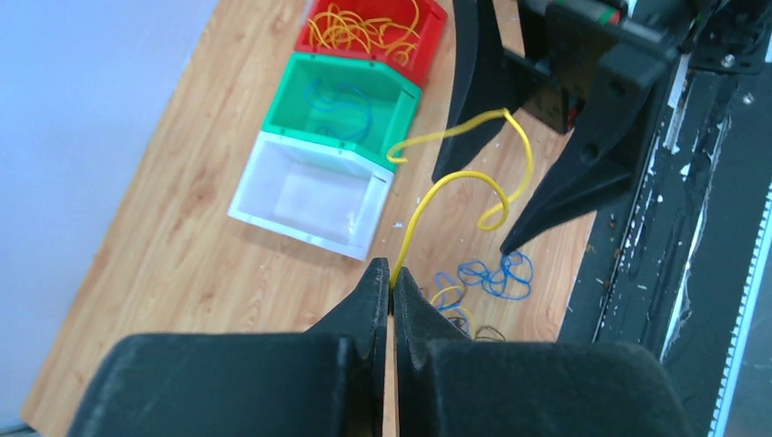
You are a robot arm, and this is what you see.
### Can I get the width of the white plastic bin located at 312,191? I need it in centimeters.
Approx. 12.1 cm.

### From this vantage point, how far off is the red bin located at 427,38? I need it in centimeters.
Approx. 52.9 cm.

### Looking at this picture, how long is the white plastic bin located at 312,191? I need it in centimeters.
Approx. 18.5 cm.

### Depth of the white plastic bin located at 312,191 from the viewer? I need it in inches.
Approx. 22.3 in.

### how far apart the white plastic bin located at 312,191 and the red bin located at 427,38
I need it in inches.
Approx. 10.4 in.

